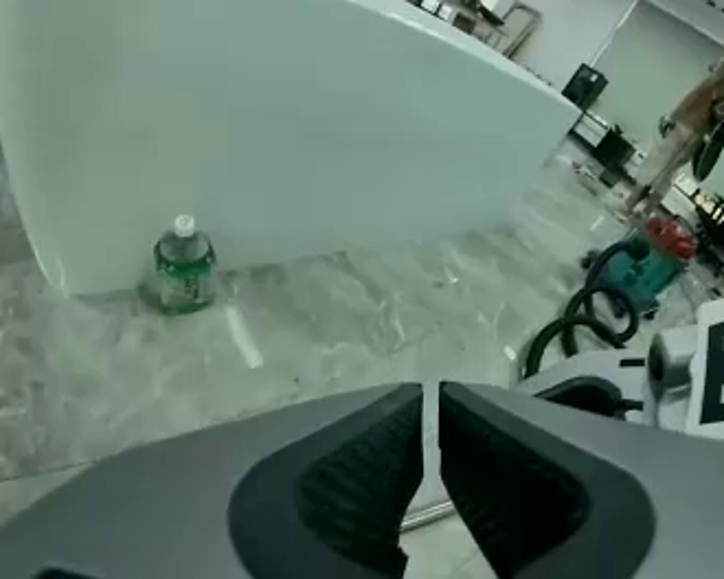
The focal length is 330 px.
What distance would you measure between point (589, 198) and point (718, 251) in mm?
2622

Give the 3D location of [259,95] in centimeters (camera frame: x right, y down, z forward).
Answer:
(-17.0, -29.0, 46.1)

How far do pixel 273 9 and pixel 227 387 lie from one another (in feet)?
2.009

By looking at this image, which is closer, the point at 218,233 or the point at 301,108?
the point at 301,108

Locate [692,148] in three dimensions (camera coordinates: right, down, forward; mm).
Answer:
(2445, -978, 1549)

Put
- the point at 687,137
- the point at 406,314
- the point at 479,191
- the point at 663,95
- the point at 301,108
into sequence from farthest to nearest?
1. the point at 663,95
2. the point at 687,137
3. the point at 479,191
4. the point at 406,314
5. the point at 301,108

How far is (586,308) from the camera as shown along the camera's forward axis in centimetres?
109.9

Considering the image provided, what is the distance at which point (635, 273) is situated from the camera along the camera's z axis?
1172 mm

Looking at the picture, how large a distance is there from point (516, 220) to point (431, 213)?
28.01 inches

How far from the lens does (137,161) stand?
458 mm

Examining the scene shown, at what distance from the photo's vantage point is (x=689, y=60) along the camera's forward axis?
236.8cm

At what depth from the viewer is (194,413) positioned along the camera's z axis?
1.852 ft

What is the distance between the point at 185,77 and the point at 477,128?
66.8 centimetres

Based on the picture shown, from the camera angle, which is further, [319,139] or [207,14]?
[319,139]

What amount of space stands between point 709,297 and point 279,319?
3.440 metres

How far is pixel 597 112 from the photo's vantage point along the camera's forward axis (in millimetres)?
3643

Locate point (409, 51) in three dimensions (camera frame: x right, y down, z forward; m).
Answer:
(0.068, -0.422, 0.492)

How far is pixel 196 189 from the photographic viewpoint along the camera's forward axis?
1.811ft

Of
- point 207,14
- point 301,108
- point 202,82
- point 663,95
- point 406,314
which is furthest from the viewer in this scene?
point 663,95

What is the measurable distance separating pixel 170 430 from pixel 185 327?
0.199 m

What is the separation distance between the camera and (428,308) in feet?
2.956

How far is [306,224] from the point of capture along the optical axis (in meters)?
0.761

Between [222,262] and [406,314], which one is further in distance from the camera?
[406,314]
